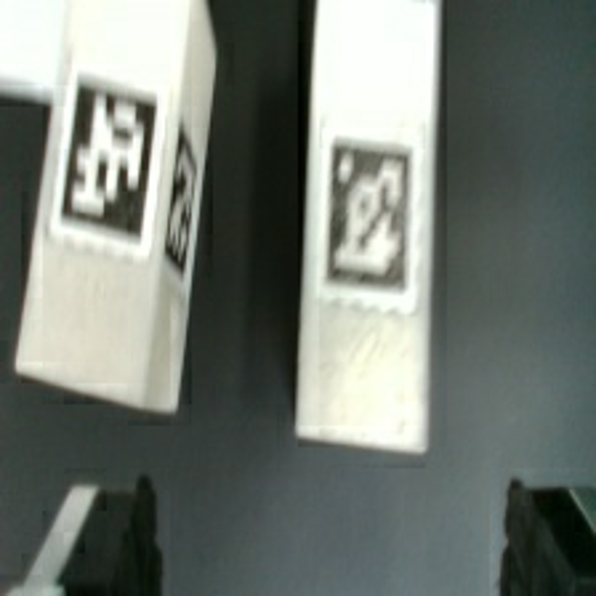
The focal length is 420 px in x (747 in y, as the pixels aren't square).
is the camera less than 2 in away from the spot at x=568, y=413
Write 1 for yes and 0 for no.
0
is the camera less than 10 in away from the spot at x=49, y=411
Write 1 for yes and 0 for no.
1
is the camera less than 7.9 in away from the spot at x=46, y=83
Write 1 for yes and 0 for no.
1
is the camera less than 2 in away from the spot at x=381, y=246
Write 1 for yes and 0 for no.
0
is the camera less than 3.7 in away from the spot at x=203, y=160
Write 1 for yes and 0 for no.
0
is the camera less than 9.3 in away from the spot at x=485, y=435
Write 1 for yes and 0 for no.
1
